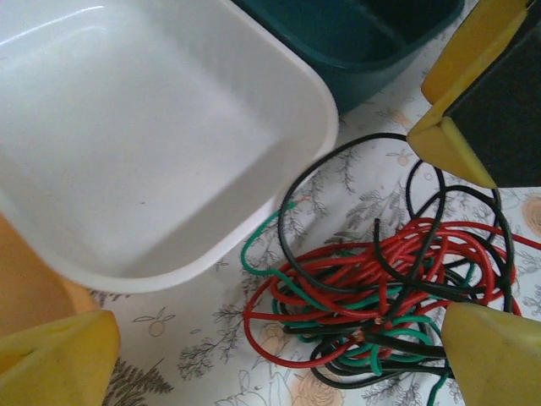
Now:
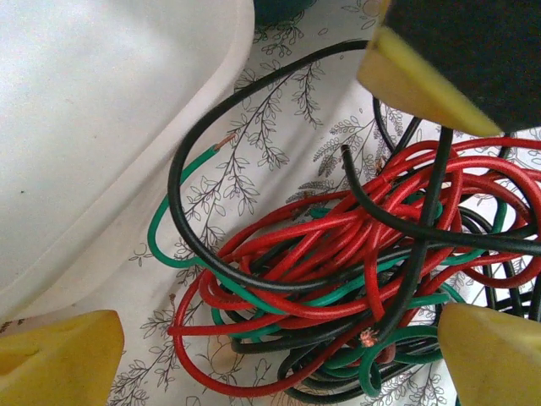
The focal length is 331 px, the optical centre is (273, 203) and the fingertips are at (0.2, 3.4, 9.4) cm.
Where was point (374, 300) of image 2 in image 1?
[383, 307]
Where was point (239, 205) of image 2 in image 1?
[291, 239]
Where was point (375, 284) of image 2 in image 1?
[385, 298]
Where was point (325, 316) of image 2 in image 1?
[352, 315]
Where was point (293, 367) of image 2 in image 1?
[322, 352]
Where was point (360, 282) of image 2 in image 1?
[375, 299]
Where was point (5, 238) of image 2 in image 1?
[126, 233]
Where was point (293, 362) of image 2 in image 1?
[322, 348]
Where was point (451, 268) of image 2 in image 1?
[434, 303]
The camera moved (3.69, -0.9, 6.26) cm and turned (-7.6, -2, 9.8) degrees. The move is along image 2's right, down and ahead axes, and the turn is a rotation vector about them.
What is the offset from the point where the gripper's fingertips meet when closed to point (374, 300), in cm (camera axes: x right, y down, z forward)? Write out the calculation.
In image 1: (383, 307)
Lens distortion: small
Corrected for the turn = (383, 307) rotated by (7.6, 2, -9.8) degrees = (405, 241)
Parallax in y = 241 − 300 = -59 px
Pixels from centre = 241 − 203 = 38 px
Depth = (focal length × move down − pixels from centre × move ahead) / parallax = (331 × (-0.9) − 38 × 6.26) / (-59) = (-297.9 − 237.88) / (-59) = -535.78 / (-59) = 9.1 cm
Right of the camera = (x − centre x) × depth / focal length = (374 − 273) × 9.1 / 331 = 2.8 cm
Down from the camera = (y − centre y) × depth / focal length = (300 − 203) × 9.1 / 331 = 2.7 cm
From the fingertips = (right, down, depth) − fingertips = (2.8, 2.7, 9.1) − (0.2, 3.4, 9.4) = (2.6, -0.7, -0.3) cm
Between the fingers? maybe
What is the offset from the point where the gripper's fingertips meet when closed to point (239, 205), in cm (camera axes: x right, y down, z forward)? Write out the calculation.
In image 1: (291, 239)
Lens distortion: small
Corrected for the turn = (291, 239) rotated by (7.6, 2, -9.8) degrees = (305, 191)
Parallax in x = 305 − 239 = 66 px
Pixels from centre = 305 − 273 = 32 px
Depth = (focal length × move right − pixels from centre × move ahead) / parallax = (331 × 3.69 − 32 × 6.26) / 66 = (1221.39 − 200.32) / 66 = 1021.07 / 66 = 15.5 cm
Right of the camera = (x − centre x) × depth / focal length = (239 − 273) × 15.5 / 331 = -1.6 cm
Down from the camera = (y − centre y) × depth / focal length = (205 − 203) × 15.5 / 331 = 0.1 cm
From the fingertips = (right, down, depth) − fingertips = (-1.6, 0.1, 15.5) − (0.2, 3.4, 9.4) = (-1.8, -3.3, 6.1) cm
Between the fingers? no
